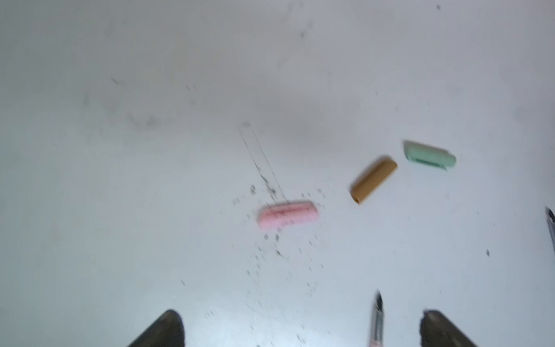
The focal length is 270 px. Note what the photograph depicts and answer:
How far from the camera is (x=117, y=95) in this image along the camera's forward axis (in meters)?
0.263

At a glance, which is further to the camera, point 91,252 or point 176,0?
point 176,0

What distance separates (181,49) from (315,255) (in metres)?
0.230

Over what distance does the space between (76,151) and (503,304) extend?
462 mm

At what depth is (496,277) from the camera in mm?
285

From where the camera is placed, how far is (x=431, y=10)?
30.6 centimetres

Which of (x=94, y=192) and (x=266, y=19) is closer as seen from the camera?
(x=94, y=192)

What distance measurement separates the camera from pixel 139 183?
0.259m

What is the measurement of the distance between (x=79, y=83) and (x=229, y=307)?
23.3cm

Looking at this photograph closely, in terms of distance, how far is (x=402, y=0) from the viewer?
0.995 feet

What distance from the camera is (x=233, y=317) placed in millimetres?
257

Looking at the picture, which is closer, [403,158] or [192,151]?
[192,151]

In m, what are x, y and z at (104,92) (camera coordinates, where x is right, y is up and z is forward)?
(-0.154, 0.069, 0.263)

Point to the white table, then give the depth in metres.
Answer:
[84, 182], 0.255 metres

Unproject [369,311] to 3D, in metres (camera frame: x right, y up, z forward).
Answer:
(0.096, -0.132, 0.269)

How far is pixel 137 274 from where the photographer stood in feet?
0.828

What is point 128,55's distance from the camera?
0.877 ft

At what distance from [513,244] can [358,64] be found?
267 mm
